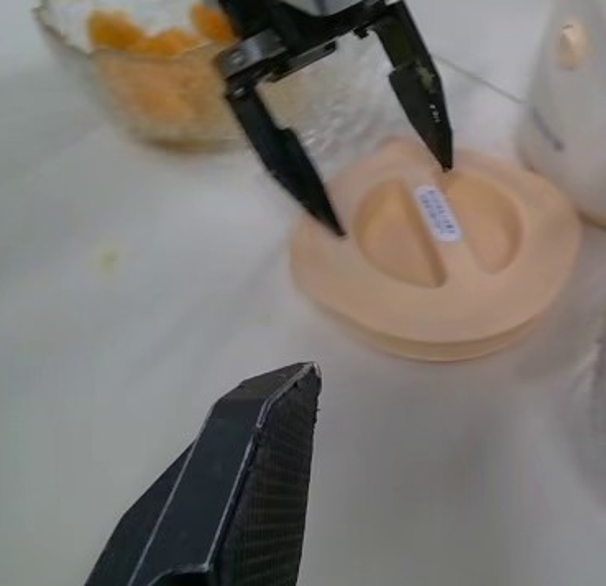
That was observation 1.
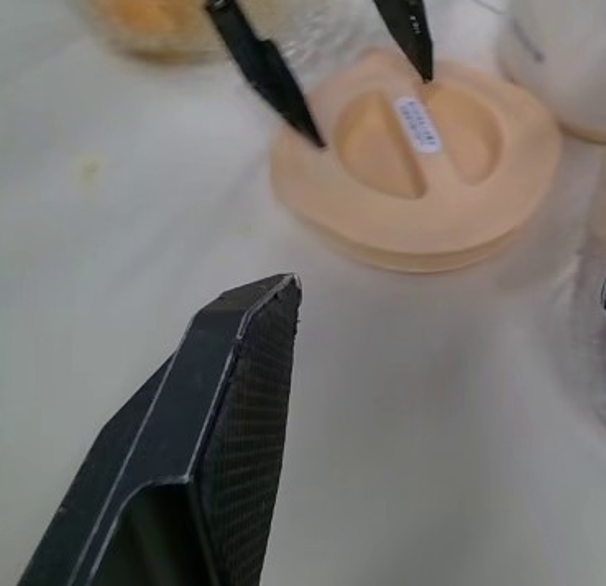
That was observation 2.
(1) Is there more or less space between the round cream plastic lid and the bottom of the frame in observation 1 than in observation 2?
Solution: Less.
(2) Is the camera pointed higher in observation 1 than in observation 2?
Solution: Yes.
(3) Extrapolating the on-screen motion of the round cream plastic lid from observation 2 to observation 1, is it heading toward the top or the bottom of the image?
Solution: The bottom.
